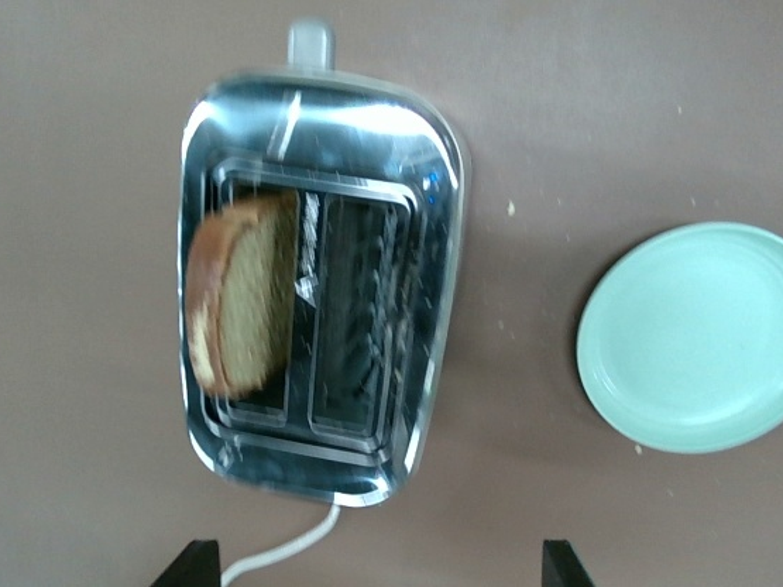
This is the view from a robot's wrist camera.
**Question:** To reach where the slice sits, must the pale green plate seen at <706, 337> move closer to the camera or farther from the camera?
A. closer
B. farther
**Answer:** A.

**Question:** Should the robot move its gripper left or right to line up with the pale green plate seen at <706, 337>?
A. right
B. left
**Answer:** A.

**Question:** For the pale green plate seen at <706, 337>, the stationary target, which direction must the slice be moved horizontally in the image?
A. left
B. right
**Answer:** B.

